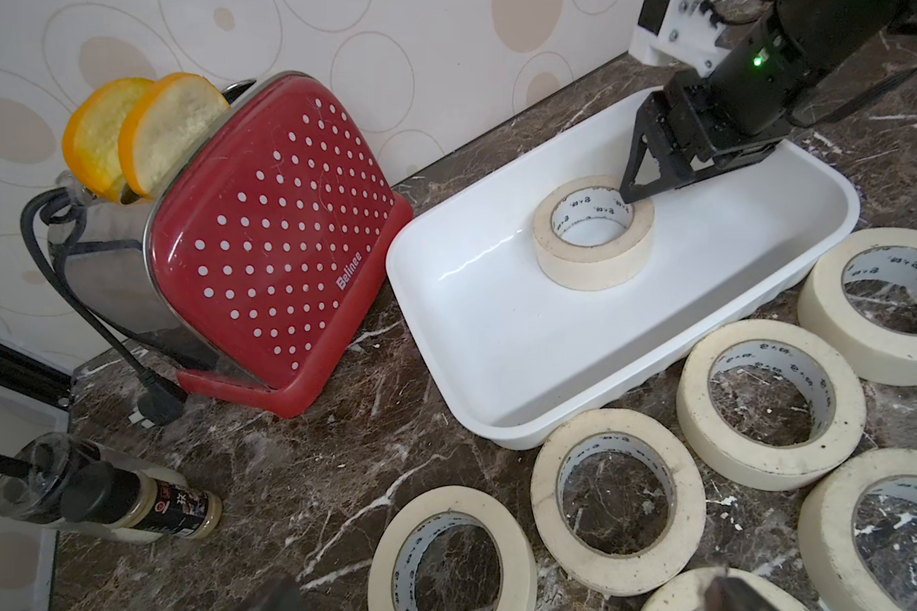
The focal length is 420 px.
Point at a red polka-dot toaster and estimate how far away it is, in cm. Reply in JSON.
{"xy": [275, 222], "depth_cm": 34.7}
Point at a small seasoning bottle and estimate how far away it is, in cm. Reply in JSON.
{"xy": [112, 496], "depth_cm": 30.4}
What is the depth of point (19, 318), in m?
0.501
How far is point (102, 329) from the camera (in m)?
0.379
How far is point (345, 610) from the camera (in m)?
0.326
